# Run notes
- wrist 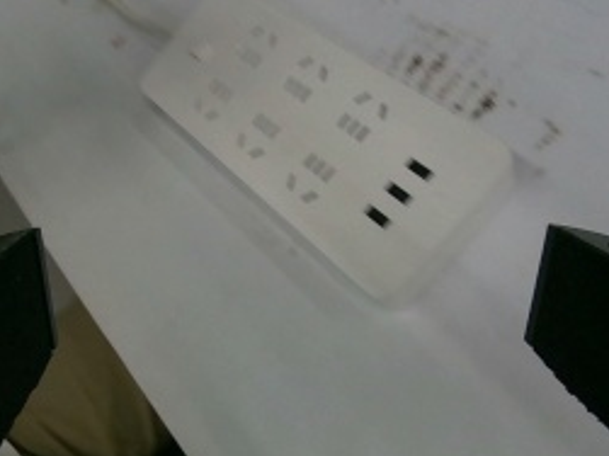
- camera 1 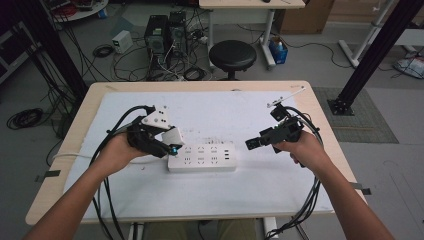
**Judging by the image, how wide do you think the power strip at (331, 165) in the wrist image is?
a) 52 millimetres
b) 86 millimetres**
b) 86 millimetres

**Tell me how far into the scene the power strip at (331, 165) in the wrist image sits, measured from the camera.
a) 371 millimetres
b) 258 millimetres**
b) 258 millimetres

